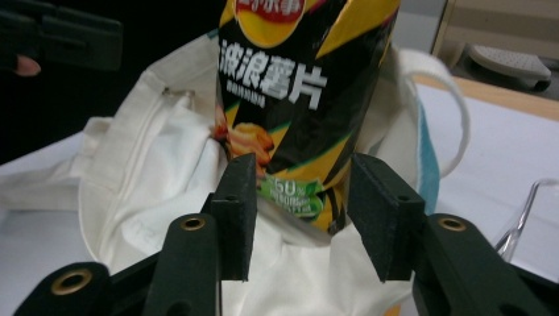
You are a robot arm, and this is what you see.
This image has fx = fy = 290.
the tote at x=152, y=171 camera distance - 24.6 cm
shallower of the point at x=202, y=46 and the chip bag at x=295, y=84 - The chip bag at x=295, y=84
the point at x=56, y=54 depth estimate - 18.2 cm
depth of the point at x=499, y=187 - 25.4 cm
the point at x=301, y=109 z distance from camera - 18.1 cm
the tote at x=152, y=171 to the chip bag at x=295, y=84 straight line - 14.9 cm
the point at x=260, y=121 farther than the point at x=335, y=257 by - 3.1 cm
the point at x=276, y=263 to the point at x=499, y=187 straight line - 21.2 cm
